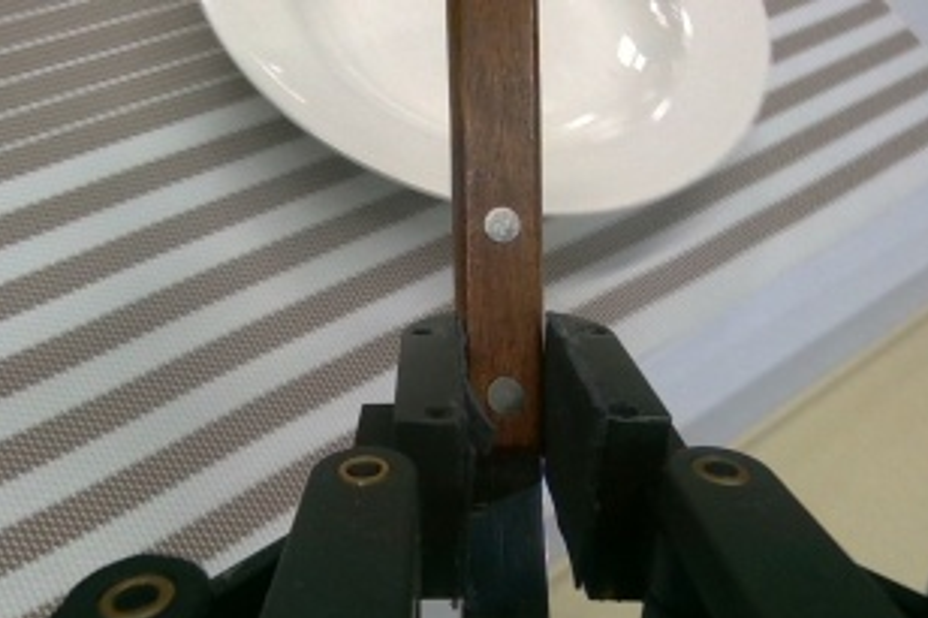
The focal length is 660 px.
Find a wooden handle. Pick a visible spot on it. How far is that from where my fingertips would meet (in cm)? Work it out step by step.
Where the fingertips would meet: at (495, 373), depth ≈ 11.2 cm
Wooden handle: at (501, 173), depth ≈ 10.0 cm
Forward = object depth - fingertip depth = 10.0 - 11.2 = -1.2 cm
Right of the fingertips ≈ 0.0 cm
Down from the fingertips ≈ -3.1 cm
Distance = √(forward² + right² + down²) = √((-1.2)² + 0.0² + (-3.1)²) = 3.3 cm
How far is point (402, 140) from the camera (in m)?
0.202
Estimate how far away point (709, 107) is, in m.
0.234
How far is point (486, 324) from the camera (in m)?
0.101
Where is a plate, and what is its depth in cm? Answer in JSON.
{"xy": [652, 64], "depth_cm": 25.5}
